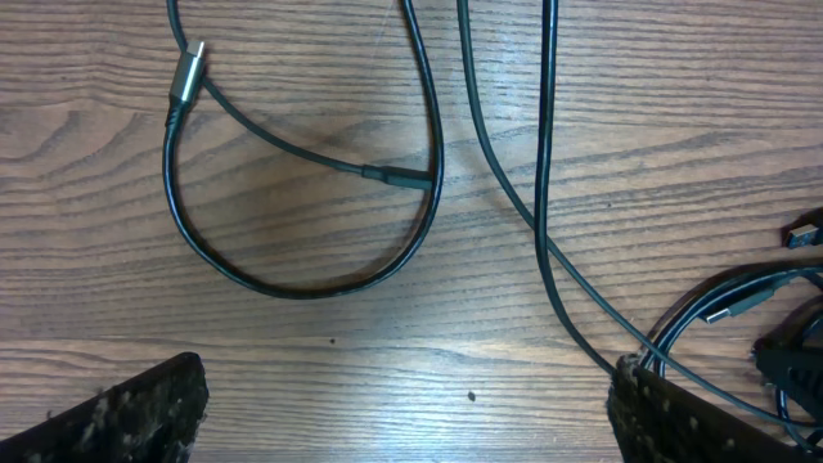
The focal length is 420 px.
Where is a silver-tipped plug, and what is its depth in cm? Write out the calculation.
Position in the image: (189, 64)
Edge pixels: (181, 99), (198, 41)
Size in the image = √((198 − 181)² + (99 − 41)²) = 60 px
True size ≈ 2.8 cm
Depth = focal length × true size ÷ size in the image = 420 × 2.8 ÷ 60 = 19.6 cm
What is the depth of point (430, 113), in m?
0.208
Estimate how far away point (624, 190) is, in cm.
22.3
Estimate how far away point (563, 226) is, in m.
0.226
